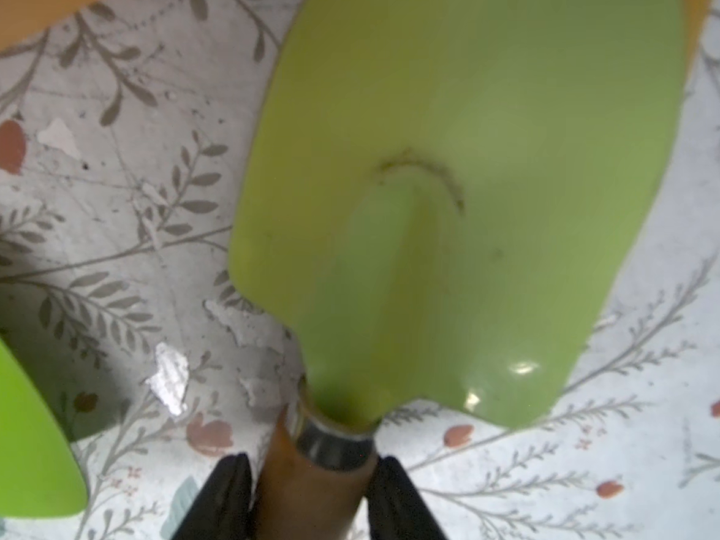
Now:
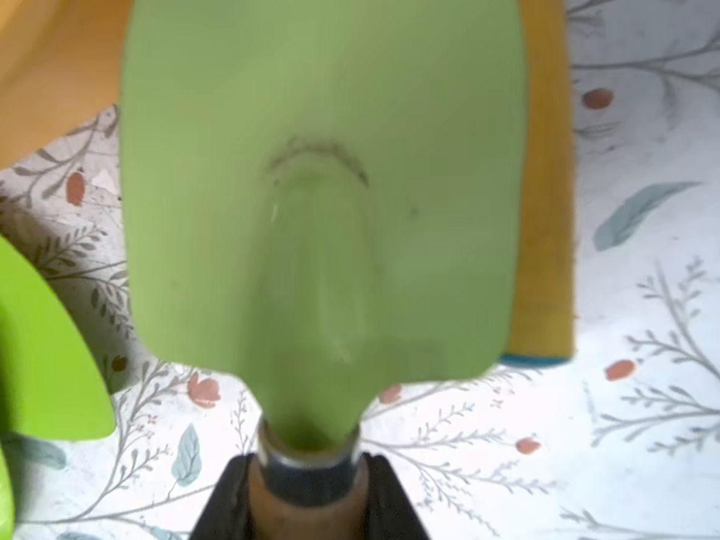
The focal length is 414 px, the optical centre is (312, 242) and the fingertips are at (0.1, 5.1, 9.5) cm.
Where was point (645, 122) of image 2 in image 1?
out of view
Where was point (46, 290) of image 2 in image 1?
out of view
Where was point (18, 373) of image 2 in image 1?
out of view
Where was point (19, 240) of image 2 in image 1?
out of view
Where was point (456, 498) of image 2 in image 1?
out of view
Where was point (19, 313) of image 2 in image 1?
out of view
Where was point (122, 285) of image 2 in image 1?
[89, 295]
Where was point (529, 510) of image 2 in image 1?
out of view
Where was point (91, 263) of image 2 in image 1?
[39, 263]
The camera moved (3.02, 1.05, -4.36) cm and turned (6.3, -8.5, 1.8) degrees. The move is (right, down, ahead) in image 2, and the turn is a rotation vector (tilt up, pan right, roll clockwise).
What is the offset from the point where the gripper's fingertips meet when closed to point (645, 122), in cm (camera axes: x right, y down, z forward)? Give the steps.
In image 1: out of view, so can't triangulate
Estimated depth ≈ 12.2 cm
Right of the camera ≈ 9.9 cm
Down from the camera ≈ -3.3 cm
Offset = (right, down, depth) − fingertips = (9.9, -3.3, 12.2) − (0.1, 5.1, 9.5) = (9.8, -8.4, 2.7) cm
Between the fingers? no
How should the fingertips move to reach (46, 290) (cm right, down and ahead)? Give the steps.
In image 1: out of view, so can't triangulate
Estimated depth ≈ 13.9 cm
Right of the camera = (x − centre x) × depth ÷ focal length = (46 − 312) × 13.9 ÷ 414 = -8.9 cm
Down from the camera = (y − centre y) × depth ÷ focal length = (290 − 242) × 13.9 ÷ 414 = 1.6 cm
Offset = (right, down, depth) − fingertips = (-8.9, 1.6, 13.9) − (0.1, 5.1, 9.5) = (-9.0, -3.5, 4.4) cm
Between the fingers? no
